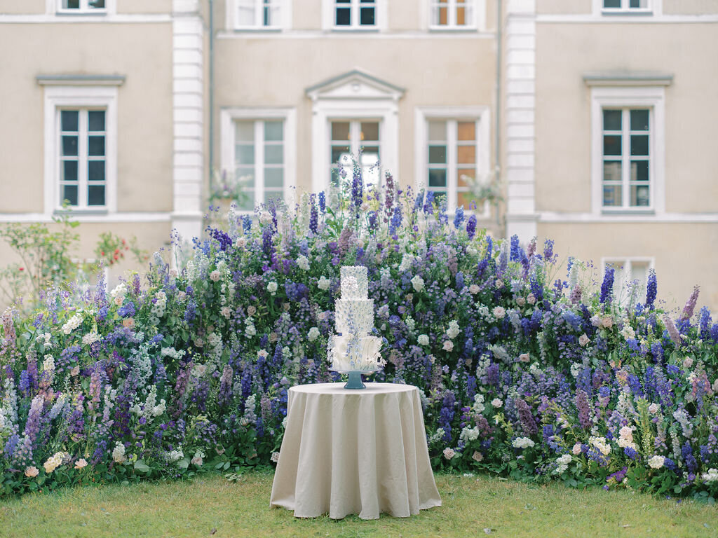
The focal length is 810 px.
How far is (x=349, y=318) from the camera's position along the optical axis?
468cm

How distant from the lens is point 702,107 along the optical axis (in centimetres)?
1228

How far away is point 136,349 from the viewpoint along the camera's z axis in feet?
18.6

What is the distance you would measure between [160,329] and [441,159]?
788 centimetres

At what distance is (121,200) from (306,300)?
23.6 feet

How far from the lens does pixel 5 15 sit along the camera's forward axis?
12383 mm

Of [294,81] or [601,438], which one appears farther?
[294,81]

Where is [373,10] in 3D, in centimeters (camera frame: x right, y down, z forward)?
(23, -416, 1299)

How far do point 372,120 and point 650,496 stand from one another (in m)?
9.01

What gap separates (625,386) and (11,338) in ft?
13.2

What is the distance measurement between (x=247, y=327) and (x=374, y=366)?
1.62 meters

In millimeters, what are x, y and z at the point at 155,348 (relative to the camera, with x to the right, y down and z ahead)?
(-1453, 568, 5762)

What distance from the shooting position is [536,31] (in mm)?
12289

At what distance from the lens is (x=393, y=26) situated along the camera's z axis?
1284cm

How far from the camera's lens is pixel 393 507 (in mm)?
4492

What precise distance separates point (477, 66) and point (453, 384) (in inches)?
321

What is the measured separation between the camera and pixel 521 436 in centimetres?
559

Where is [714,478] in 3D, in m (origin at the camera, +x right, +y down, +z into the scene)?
(2.03, 1.20, 4.62)

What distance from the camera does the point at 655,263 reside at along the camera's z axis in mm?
12188

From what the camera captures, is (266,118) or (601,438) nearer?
(601,438)
